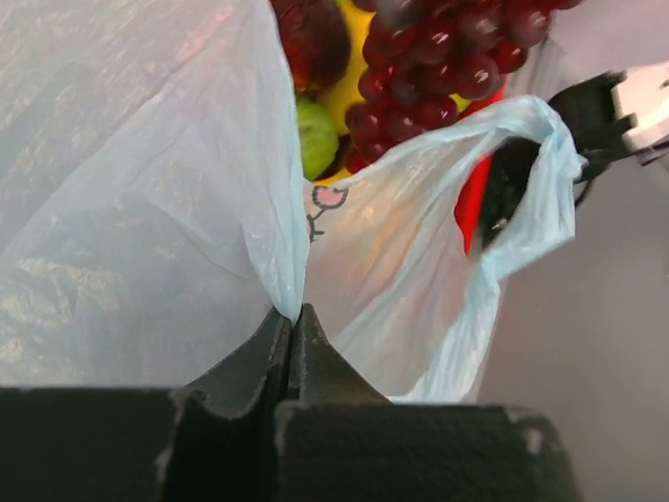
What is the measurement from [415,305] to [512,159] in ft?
1.255

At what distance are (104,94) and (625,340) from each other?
665mm

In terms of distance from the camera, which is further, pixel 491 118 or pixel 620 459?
pixel 620 459

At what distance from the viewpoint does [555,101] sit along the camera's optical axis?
0.478m

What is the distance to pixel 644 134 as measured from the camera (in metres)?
0.426

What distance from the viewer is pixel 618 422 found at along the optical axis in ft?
1.879

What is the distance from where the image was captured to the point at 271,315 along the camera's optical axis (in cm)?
12.9

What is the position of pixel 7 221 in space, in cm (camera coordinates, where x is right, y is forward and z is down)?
(-17.8, 24.6, -1.6)

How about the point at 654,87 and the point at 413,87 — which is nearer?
the point at 413,87

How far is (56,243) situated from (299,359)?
21.1 cm

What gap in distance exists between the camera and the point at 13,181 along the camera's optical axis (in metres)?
0.251

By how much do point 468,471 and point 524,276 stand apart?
1.839ft

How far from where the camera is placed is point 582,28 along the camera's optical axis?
27.30 inches

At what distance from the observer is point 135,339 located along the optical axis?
0.255 metres

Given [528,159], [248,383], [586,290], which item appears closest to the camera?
[248,383]

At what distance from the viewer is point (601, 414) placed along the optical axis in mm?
561

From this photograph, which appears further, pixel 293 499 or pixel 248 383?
pixel 248 383

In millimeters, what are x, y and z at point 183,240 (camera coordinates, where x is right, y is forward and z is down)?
(-85, 259, -6)

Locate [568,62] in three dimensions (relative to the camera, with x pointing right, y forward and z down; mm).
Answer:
(363, 738, -293)

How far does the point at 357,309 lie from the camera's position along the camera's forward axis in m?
0.215

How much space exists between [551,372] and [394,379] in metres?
0.394

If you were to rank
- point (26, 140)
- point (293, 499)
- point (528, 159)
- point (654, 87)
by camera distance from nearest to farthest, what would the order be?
point (293, 499) < point (26, 140) < point (654, 87) < point (528, 159)

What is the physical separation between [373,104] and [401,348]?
4.91 inches
